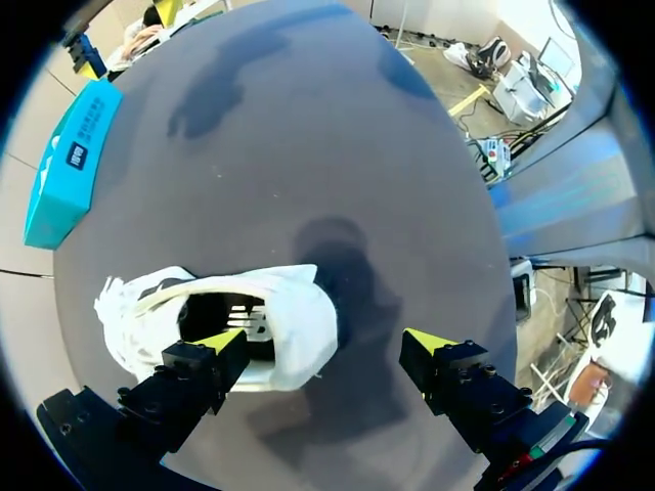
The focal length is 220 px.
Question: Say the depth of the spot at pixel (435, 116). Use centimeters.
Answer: approx. 22.4 cm

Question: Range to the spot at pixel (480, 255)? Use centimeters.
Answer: approx. 20.2 cm

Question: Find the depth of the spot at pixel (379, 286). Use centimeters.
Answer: approx. 20.1 cm

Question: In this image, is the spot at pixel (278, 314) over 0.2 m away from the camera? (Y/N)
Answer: N

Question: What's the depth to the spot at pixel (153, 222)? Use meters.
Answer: approx. 0.213 m

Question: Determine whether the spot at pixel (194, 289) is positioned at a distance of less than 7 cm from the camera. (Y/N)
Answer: N

